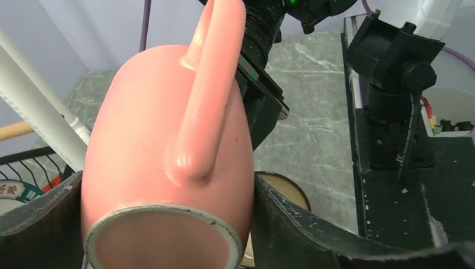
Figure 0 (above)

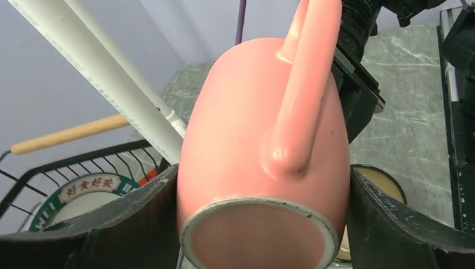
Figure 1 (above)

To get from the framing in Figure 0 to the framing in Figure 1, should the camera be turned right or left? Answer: left
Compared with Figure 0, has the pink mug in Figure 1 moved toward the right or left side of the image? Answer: right
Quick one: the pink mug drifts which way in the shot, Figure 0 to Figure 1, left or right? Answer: right
